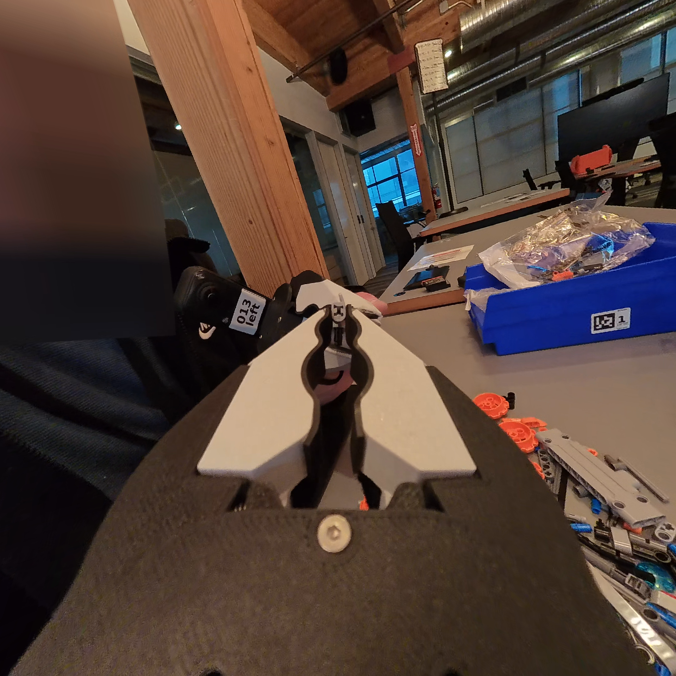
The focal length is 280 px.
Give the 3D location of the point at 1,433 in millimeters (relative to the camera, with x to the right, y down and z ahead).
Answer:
(-228, 64, 192)

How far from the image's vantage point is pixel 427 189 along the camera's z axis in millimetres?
4486

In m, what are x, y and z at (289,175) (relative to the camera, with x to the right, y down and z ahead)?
(-0.125, -0.418, 0.727)

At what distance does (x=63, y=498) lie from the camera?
209 millimetres

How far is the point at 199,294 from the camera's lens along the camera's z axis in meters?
0.236

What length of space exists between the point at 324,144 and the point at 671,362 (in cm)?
519.7

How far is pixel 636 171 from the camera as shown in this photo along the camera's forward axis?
2.940 metres

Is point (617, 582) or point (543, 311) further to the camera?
point (543, 311)

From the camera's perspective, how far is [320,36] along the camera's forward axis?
374.2 cm

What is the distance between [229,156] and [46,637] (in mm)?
783

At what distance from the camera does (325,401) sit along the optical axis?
0.357m

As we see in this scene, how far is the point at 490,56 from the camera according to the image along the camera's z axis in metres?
4.631

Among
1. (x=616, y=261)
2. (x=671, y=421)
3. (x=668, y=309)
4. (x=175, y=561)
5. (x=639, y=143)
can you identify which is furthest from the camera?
(x=639, y=143)

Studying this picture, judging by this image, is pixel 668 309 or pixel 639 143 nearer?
pixel 668 309

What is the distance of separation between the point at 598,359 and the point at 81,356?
0.563 m

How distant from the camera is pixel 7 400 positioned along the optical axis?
201mm

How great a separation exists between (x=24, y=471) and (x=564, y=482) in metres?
0.403

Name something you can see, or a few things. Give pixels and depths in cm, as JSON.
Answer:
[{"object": "wooden post", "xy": [234, 146], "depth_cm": 63.0}, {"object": "blue bin", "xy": [567, 303], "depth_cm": 37.1}, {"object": "table", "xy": [548, 380], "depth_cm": 35.1}]
